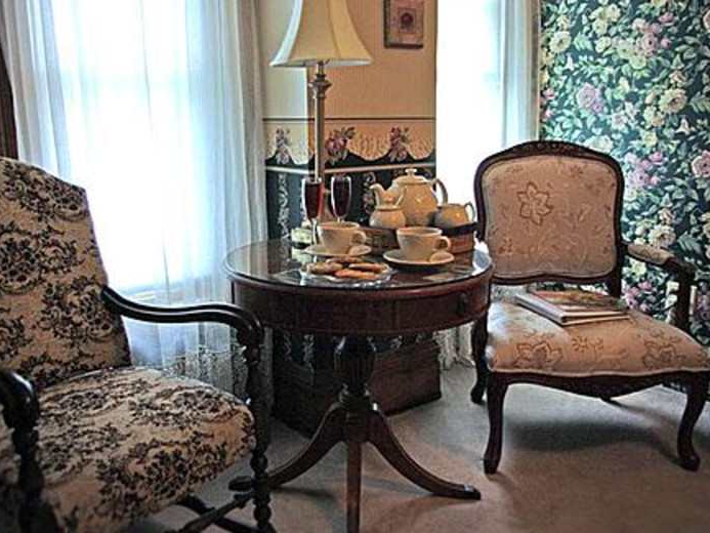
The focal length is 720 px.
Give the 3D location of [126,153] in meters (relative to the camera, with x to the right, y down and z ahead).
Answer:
(-0.75, -0.37, 2.34)

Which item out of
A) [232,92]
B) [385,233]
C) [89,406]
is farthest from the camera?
[232,92]

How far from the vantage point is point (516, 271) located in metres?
2.74

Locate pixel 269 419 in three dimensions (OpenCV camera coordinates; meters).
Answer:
(-0.32, 0.58, 2.73)

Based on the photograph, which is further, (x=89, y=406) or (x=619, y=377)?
(x=619, y=377)

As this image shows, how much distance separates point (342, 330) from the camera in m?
1.78

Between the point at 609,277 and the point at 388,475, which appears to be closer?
the point at 388,475

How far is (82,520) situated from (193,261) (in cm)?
130

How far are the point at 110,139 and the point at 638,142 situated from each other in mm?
2131

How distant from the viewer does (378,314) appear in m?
1.77

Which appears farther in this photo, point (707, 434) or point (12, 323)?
point (707, 434)

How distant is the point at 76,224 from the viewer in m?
1.97

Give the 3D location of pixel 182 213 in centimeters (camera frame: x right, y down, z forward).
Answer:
(-61, -19, 251)

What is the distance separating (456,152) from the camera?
3.23 metres

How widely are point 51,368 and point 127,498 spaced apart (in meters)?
0.56

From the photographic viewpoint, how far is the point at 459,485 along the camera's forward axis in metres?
2.25

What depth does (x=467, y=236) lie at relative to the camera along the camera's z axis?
7.31 ft

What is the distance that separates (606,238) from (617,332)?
1.69 feet

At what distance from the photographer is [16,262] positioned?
5.98 feet

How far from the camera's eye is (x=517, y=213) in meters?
2.73

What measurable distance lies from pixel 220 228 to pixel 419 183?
0.78 metres

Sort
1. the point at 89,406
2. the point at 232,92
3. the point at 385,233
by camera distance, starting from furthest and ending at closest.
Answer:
the point at 232,92 > the point at 385,233 > the point at 89,406

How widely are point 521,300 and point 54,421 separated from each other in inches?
66.8
